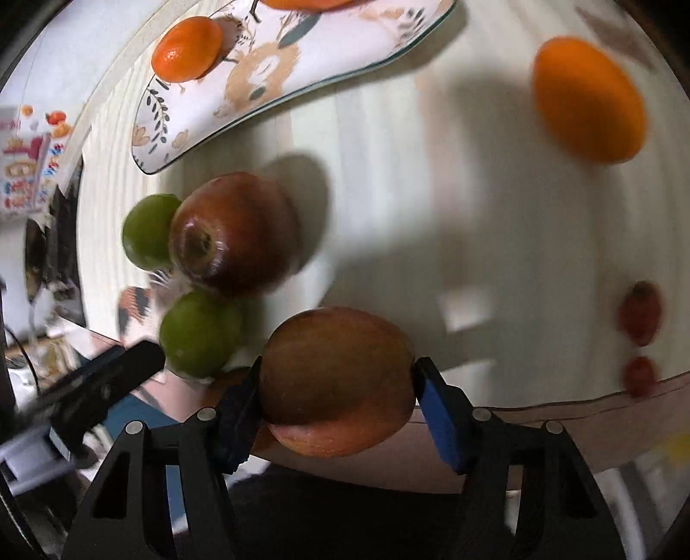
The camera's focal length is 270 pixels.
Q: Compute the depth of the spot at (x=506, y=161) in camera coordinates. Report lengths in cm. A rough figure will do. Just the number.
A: 10
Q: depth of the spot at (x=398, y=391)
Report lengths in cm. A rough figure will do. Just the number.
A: 9
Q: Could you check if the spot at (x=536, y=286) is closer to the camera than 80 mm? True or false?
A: false
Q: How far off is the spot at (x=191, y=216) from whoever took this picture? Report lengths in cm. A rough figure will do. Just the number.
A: 9
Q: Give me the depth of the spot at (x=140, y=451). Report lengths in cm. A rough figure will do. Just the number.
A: 5
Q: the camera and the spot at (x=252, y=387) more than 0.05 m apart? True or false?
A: true
